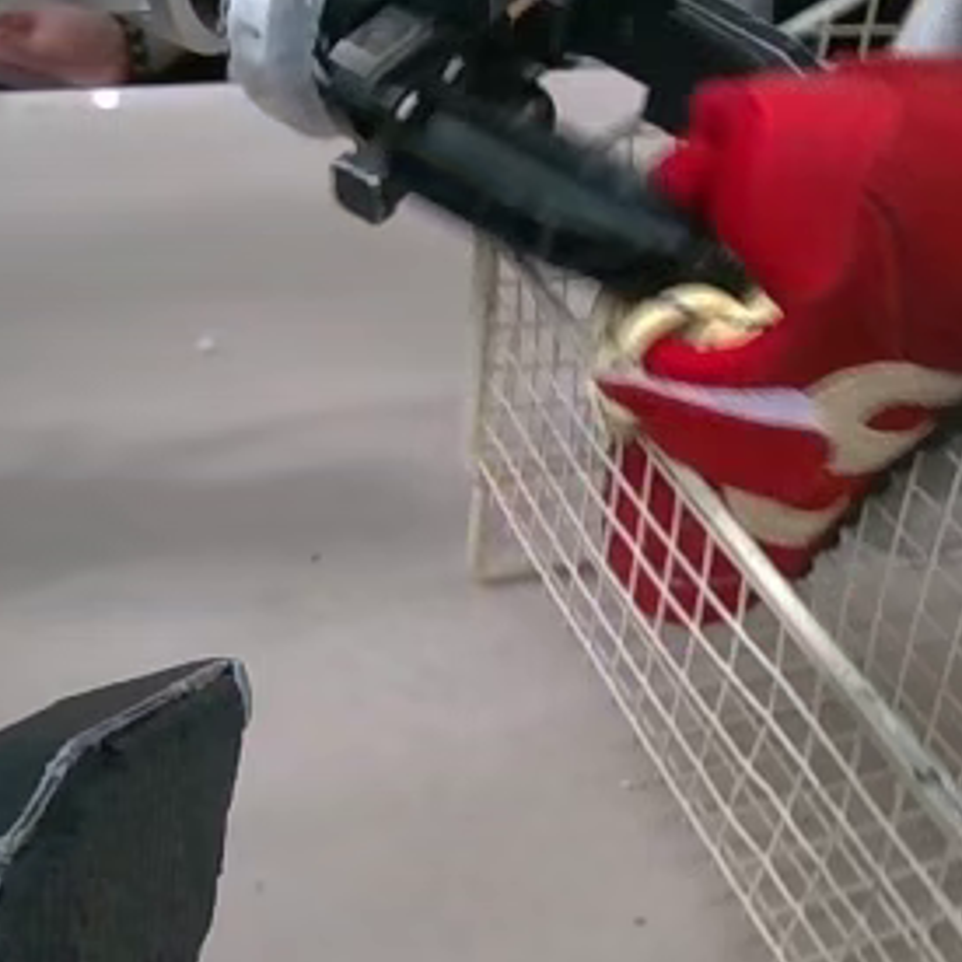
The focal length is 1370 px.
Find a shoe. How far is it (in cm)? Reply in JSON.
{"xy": [918, 208], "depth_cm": 21.0}
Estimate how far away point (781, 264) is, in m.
0.22
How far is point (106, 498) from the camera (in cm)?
38.4
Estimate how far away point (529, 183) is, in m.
0.24
